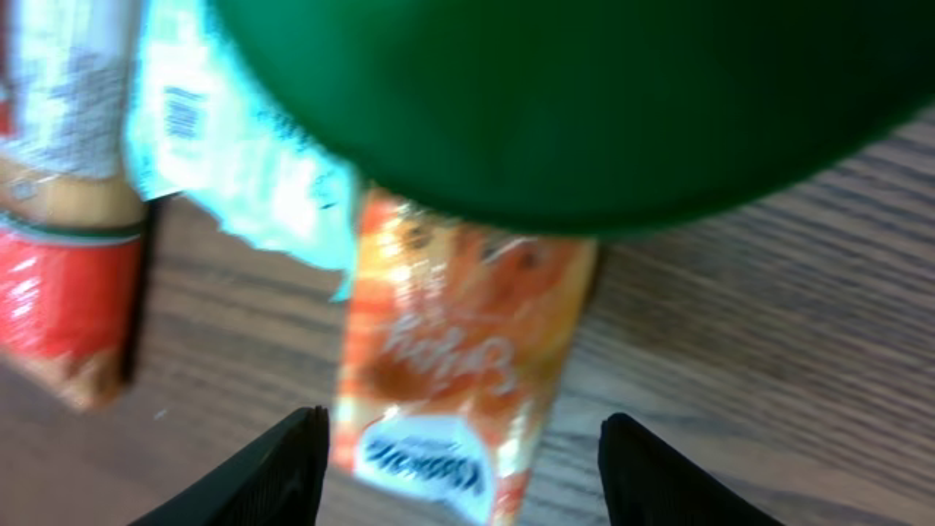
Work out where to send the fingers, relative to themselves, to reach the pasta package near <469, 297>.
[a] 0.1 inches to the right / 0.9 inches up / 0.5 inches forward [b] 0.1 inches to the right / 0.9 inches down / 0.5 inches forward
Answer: [a]
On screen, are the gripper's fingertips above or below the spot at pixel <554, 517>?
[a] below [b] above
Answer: [b]
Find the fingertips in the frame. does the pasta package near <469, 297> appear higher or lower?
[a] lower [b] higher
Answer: [b]
